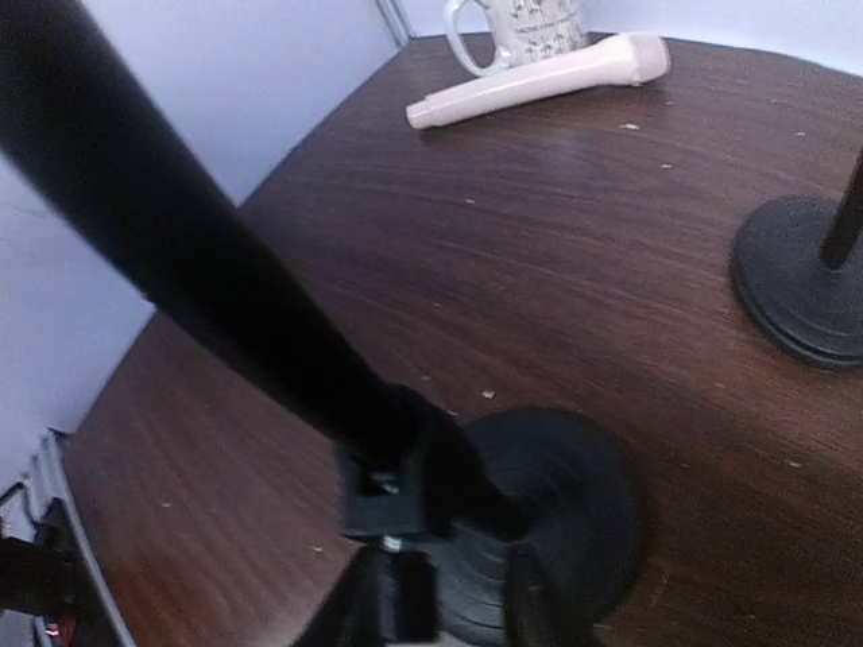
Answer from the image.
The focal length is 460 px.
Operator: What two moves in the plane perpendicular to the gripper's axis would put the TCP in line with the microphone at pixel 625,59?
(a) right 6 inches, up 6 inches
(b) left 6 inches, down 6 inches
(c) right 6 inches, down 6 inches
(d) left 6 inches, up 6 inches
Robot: a
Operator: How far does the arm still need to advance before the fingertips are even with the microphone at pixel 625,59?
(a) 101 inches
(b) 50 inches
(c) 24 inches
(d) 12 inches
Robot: d
